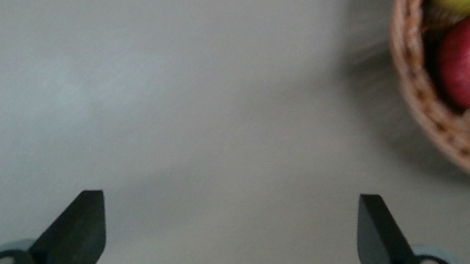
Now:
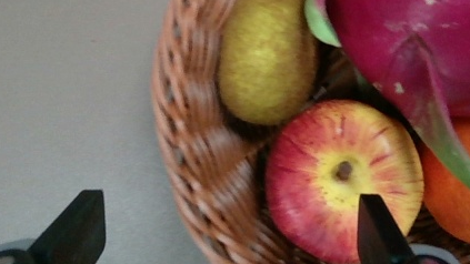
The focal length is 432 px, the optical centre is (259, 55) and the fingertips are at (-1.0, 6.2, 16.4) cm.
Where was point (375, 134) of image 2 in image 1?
out of view
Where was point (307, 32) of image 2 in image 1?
out of view
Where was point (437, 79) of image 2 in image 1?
out of view
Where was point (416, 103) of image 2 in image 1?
out of view
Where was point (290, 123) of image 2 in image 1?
out of view
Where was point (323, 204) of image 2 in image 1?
out of view
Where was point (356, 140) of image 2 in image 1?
out of view
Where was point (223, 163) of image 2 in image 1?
[419, 26]
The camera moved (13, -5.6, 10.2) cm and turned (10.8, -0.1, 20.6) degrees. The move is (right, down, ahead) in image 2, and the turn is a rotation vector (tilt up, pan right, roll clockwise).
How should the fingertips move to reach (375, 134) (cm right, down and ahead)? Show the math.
Same point in image 1: out of view, so can't triangulate
Depth by eye: about 18.7 cm
Right of the camera = (x - centre x) * depth / focal length = (375 - 259) * 18.7 / 432 = 5.0 cm
Down from the camera = (y - centre y) * depth / focal length = (134 - 55) * 18.7 / 432 = 3.4 cm
Offset = (right, down, depth) - fingertips = (5.0, 3.4, 18.7) - (-1.0, 6.2, 16.4) = (6.0, -2.8, 2.3) cm
Between the fingers? no
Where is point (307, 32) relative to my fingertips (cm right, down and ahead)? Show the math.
Same point in image 1: out of view, so can't triangulate
Depth by eye: about 19.9 cm
Right of the camera = (x - centre x) * depth / focal length = (307 - 259) * 19.9 / 432 = 2.2 cm
Down from the camera = (y - centre y) * depth / focal length = (32 - 55) * 19.9 / 432 = -1.1 cm
Offset = (right, down, depth) - fingertips = (2.2, -1.1, 19.9) - (-1.0, 6.2, 16.4) = (3.2, -7.3, 3.5) cm
Between the fingers? no
